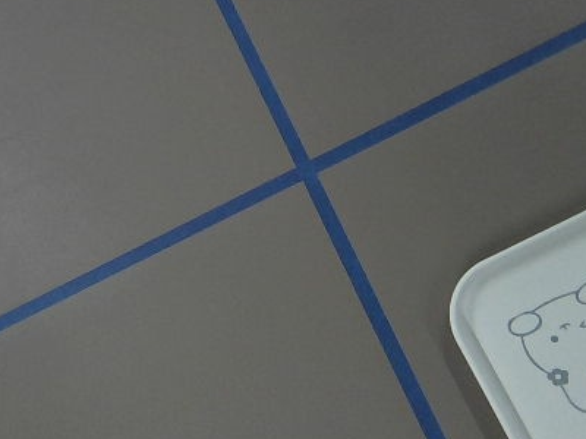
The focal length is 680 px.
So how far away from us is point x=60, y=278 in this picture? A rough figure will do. approximately 456 mm
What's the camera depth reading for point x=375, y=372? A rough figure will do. approximately 408 mm
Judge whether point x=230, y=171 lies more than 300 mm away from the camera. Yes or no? yes
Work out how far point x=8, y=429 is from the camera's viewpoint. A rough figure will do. approximately 447 mm
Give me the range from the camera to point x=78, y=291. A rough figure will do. approximately 452 mm
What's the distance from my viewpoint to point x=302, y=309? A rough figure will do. approximately 422 mm
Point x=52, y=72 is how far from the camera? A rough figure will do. approximately 482 mm
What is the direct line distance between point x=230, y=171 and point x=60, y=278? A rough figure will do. approximately 138 mm
